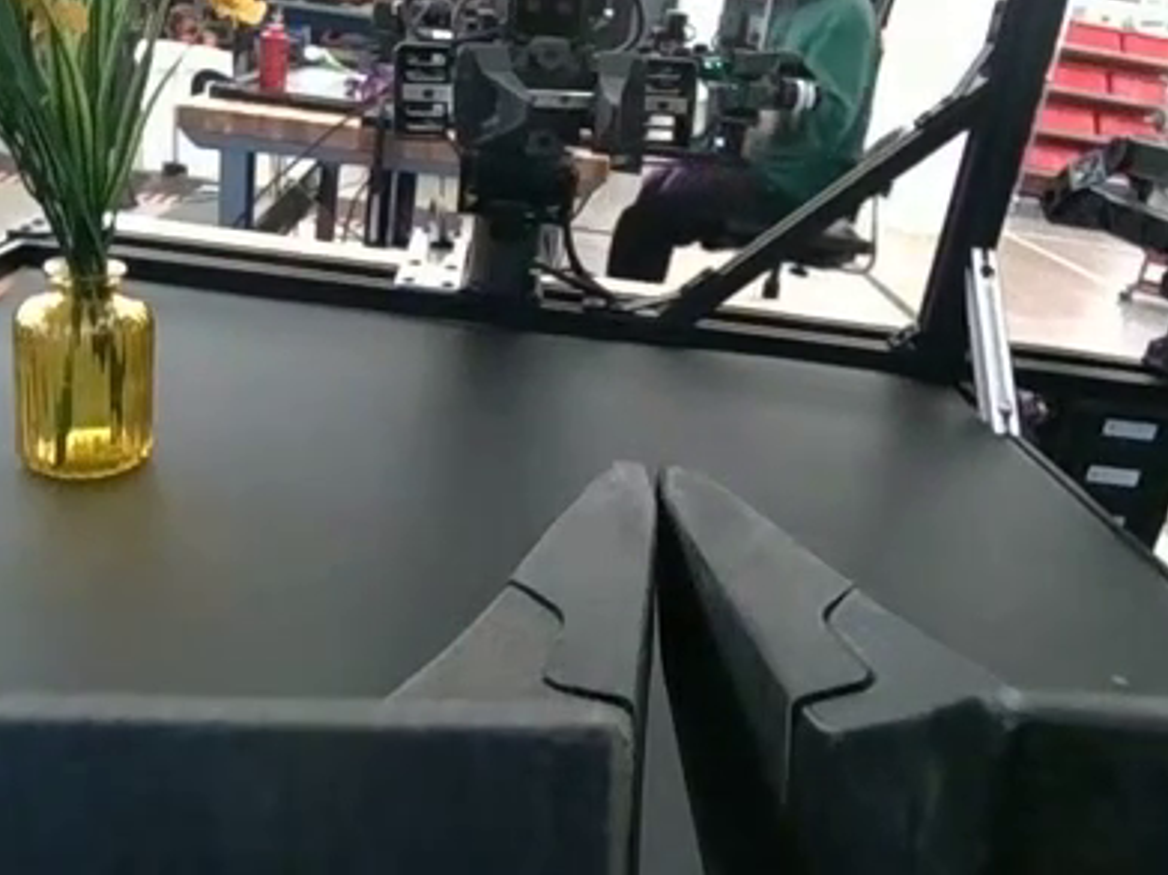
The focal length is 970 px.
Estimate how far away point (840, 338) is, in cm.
80.8
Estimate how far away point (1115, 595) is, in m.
0.50
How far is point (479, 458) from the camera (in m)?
0.55
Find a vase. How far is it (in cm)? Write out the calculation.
Position in the image: (82, 324)
Opposite edges: (83, 282), (83, 479)
Size in the image = 479 − 282 = 197 px
True size ≈ 9.7 cm
Distance from the camera = focal length × true size ÷ size in the image = 970 × 9.7 ÷ 197 = 47.8 cm
